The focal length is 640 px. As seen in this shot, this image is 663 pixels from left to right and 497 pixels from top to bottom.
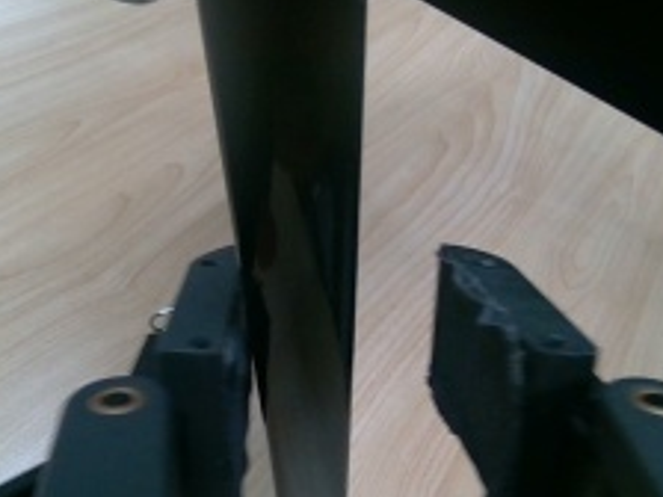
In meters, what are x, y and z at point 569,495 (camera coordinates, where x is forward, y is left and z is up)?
(0.083, -0.030, -0.032)

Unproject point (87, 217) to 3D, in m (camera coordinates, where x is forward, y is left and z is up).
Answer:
(0.322, 0.125, 0.016)

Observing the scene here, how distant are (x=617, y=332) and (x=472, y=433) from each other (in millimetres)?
329

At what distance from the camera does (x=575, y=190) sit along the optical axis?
19.10 inches

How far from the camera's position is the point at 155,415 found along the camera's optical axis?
0.069 meters

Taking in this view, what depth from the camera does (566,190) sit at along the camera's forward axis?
0.481m

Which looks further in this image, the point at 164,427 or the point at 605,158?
the point at 605,158

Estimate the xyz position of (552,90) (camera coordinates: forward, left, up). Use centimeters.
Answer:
(59.1, -19.2, 13.8)

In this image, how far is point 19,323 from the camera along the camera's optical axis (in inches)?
10.55

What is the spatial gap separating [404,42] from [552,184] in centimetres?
18.6

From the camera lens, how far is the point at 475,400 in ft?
0.304

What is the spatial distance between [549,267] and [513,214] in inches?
1.83

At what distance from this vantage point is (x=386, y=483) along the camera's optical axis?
27.2 centimetres

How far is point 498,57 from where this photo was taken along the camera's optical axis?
604mm

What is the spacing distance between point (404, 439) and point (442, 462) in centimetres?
2.0

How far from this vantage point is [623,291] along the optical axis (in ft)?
1.371

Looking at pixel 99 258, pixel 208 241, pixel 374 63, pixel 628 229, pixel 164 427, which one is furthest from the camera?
pixel 374 63

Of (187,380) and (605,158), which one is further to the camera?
(605,158)

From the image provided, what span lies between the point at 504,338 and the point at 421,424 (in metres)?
0.227

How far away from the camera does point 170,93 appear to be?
16.45 inches

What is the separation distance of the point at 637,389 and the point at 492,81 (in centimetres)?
52.7

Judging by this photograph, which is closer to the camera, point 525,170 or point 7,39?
point 7,39

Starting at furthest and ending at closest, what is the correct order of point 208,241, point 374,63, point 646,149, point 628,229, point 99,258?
point 646,149
point 374,63
point 628,229
point 208,241
point 99,258
